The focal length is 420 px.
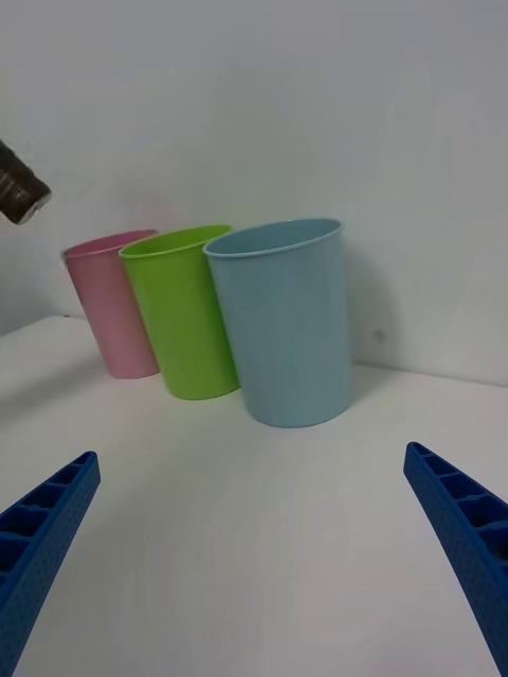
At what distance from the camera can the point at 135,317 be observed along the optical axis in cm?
66.7

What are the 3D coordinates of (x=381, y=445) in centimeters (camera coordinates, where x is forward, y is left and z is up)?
(45.2, -14.4, -11.4)

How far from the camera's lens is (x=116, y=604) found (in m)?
0.344

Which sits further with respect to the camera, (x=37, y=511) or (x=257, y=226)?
(x=257, y=226)

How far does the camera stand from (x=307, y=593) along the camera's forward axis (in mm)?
320

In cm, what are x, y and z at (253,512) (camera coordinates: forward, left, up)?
(40.3, -0.4, -16.6)

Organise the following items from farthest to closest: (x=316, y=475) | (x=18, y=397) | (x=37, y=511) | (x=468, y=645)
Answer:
1. (x=18, y=397)
2. (x=316, y=475)
3. (x=468, y=645)
4. (x=37, y=511)

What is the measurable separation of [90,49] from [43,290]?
642mm

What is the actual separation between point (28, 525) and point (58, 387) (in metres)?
0.681

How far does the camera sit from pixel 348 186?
513mm

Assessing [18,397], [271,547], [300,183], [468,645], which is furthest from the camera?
[18,397]

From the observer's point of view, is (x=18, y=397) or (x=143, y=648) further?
(x=18, y=397)

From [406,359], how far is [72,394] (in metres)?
0.541

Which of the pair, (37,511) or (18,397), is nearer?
(37,511)

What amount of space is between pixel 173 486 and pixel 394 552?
0.235 meters

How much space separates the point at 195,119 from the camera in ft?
1.960

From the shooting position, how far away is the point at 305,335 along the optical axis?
455 millimetres

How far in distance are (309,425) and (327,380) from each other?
6.3 centimetres

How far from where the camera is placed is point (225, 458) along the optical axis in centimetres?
48.4

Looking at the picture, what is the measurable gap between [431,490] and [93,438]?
525 millimetres

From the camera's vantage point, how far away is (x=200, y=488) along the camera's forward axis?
0.447 meters

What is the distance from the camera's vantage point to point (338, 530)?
1.203ft

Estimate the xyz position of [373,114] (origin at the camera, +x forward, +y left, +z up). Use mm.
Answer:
(462, -138, 255)
